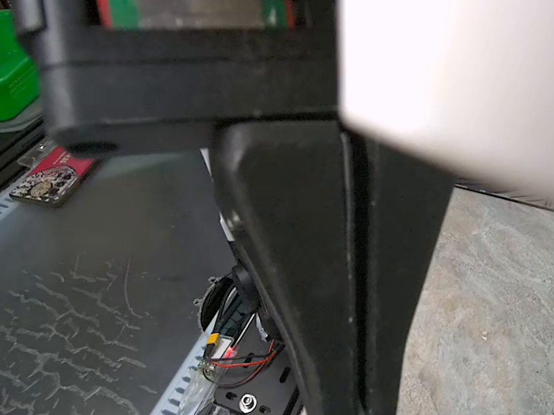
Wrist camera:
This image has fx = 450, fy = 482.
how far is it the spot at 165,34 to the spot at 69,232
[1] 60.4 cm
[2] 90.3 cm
1
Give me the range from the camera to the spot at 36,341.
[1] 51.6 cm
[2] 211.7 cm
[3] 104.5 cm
1
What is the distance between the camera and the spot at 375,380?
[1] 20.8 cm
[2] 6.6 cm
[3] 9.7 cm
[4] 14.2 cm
3
